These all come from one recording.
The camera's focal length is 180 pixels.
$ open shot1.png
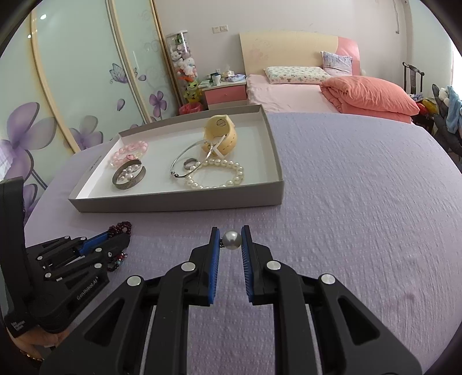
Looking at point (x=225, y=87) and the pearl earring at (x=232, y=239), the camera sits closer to the pearl earring at (x=232, y=239).
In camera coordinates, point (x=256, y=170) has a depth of 223 millimeters.
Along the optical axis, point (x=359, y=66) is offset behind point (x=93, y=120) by 573 millimeters.
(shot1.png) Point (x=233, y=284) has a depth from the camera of 134 millimeters.
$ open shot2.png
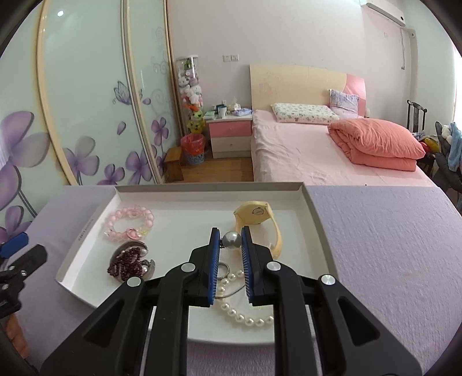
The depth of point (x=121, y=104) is 1002 millimeters.
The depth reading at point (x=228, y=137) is 1822 millimeters.
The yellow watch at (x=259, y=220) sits 224 millimeters from the camera.
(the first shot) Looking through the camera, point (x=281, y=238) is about 158 millimeters away.
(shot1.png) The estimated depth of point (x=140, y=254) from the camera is 165 millimeters.
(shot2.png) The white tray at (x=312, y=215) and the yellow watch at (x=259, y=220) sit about 71 millimeters from each other.
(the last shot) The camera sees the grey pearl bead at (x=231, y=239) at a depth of 121 millimeters.
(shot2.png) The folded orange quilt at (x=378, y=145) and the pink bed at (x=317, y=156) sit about 423 millimeters from each other.
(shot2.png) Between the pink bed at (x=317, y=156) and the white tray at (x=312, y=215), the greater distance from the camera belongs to the pink bed.
